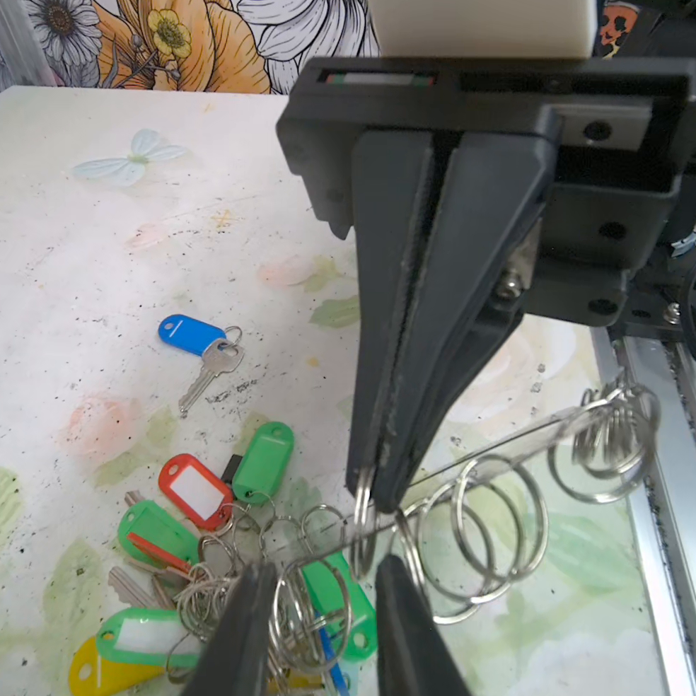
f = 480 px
Toward the blue tag in the image: is the keys moved up or down?
a: down
b: up
=> b
Picture the camera frozen in place: which way must the keys move to reach the horizontal centre of the image?
a: left
b: right
=> b
On which side of the gripper's jaws does the blue tag appear in the photo, left or right?
a: left
b: right
=> a
